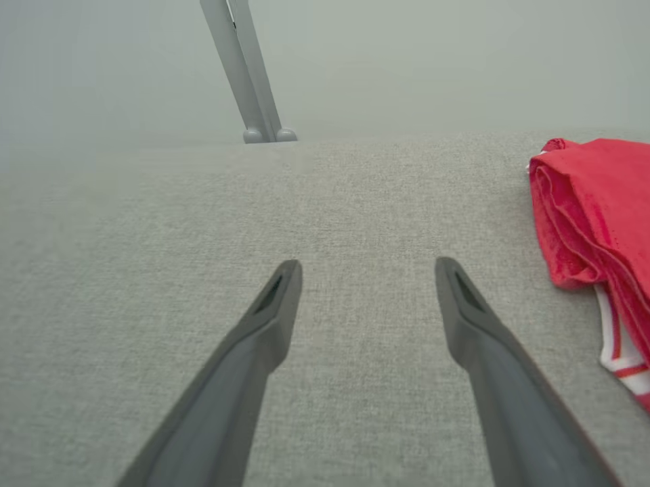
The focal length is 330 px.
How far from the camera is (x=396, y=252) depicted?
0.201 m

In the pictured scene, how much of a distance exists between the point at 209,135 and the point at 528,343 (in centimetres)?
70.6

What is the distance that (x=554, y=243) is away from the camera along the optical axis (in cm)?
18.1

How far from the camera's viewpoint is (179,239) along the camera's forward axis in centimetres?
23.9

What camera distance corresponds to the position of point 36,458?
0.497ft

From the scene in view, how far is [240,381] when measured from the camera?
2.77 inches

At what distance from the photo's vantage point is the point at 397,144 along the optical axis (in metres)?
0.304

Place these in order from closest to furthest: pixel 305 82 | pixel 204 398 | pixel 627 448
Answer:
pixel 204 398, pixel 627 448, pixel 305 82

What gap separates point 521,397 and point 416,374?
0.094 metres

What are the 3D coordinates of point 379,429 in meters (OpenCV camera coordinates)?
(0.023, 0.077, 0.136)

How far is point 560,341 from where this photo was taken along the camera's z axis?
14.7 cm

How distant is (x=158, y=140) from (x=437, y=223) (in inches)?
27.69

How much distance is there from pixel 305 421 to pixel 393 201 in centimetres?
15.3

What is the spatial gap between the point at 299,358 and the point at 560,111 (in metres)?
0.645

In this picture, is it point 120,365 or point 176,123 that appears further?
point 176,123

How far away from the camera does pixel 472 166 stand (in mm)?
257

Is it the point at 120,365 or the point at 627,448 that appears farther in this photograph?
the point at 120,365

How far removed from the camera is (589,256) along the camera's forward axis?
0.155 m

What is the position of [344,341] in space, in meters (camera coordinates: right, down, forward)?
(0.010, 0.049, 0.165)

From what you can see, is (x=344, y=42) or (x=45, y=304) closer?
(x=45, y=304)

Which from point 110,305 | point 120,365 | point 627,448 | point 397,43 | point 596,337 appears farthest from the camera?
point 397,43

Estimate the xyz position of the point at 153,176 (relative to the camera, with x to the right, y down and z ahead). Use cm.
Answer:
(-15.7, -6.2, 32.1)

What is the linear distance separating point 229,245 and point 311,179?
0.090m
